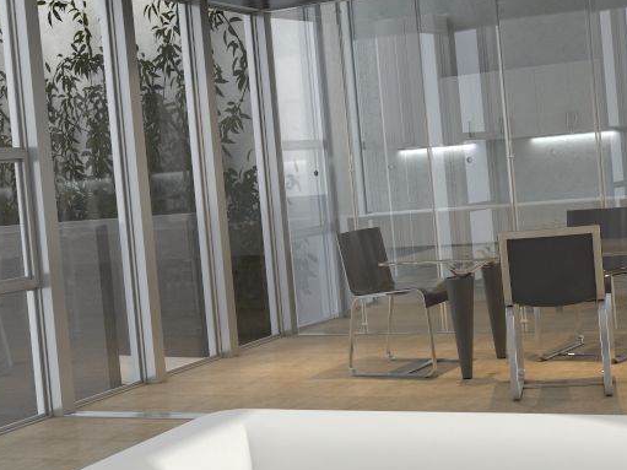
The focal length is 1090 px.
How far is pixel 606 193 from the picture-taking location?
775cm

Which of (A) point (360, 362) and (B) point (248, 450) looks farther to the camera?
(A) point (360, 362)

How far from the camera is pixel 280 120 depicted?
29.5 feet

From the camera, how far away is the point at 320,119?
8.79m

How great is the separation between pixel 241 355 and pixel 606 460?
6.19m

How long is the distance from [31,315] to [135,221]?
1092mm

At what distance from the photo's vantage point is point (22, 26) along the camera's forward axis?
21.6 feet

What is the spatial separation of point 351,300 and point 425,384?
2295 millimetres

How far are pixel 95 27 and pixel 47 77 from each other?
0.61m

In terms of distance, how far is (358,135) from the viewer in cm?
862

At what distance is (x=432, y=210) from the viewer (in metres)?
8.42

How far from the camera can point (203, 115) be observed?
8.22m

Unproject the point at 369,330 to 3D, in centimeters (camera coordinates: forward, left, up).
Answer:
(872, -45, -76)

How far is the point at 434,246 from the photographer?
8.44 m

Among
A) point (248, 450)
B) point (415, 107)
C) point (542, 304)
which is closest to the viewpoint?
point (248, 450)

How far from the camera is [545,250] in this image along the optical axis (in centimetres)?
572

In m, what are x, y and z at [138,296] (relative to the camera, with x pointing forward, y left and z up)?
(7.49, 1.18, -0.41)

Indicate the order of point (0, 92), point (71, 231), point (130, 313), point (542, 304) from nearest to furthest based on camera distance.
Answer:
point (542, 304)
point (0, 92)
point (71, 231)
point (130, 313)

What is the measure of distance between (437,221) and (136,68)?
8.45ft

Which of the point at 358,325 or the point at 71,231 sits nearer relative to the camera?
the point at 71,231

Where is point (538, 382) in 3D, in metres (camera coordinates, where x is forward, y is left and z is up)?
(6.29, -1.31, -0.86)

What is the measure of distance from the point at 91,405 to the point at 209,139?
2254mm
